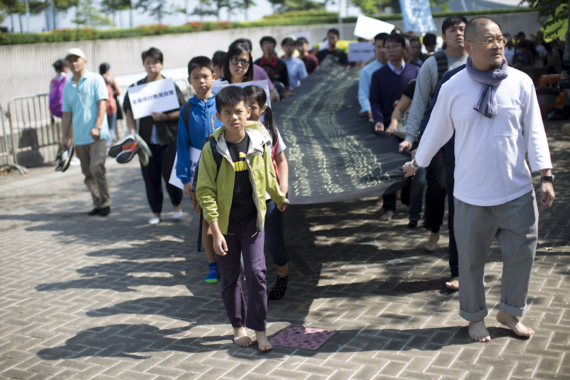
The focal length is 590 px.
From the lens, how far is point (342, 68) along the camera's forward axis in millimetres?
12180

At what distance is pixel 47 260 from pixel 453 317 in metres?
4.60

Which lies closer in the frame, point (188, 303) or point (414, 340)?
point (414, 340)

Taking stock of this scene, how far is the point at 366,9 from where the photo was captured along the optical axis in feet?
181

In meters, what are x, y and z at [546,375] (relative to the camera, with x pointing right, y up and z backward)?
(1.60, -1.13, -3.62)

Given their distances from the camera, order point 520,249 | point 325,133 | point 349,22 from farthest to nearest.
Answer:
point 349,22 > point 325,133 > point 520,249

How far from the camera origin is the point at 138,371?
13.5 ft

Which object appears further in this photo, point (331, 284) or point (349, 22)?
point (349, 22)

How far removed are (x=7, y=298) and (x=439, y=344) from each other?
404 cm

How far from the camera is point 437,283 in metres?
5.38

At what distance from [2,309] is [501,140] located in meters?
4.49

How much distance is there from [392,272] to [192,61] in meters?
2.80

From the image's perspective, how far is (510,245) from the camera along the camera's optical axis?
4.00m

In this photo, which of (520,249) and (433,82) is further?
(433,82)

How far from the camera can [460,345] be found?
412 centimetres

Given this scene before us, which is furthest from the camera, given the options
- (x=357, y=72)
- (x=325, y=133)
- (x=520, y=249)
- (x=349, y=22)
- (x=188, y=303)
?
(x=349, y=22)

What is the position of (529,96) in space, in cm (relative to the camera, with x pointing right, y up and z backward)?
(159, 61, -386)

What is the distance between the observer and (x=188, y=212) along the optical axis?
869 centimetres

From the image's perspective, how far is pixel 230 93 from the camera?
4191mm

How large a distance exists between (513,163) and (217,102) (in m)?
2.04

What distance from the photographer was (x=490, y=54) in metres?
3.83

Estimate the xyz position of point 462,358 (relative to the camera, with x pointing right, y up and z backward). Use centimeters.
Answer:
(117, -111, -393)

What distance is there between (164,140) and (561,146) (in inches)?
284
